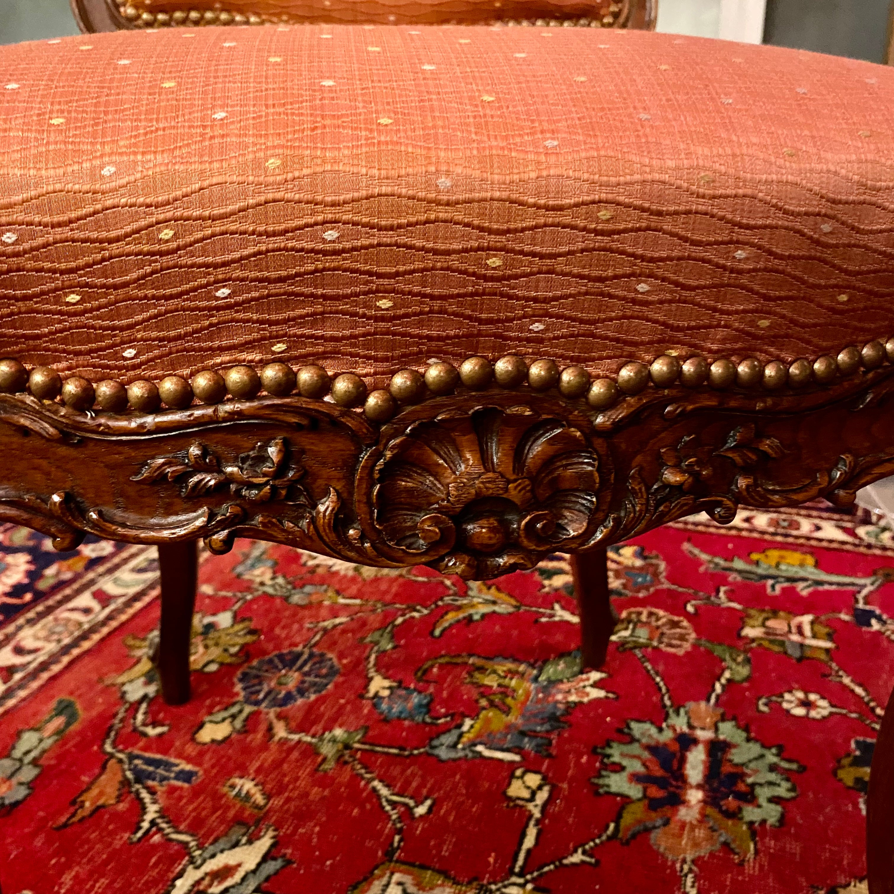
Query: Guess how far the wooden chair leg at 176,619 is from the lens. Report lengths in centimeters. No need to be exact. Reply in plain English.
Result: The distance between the lens and the wooden chair leg at 176,619 is 109 cm.
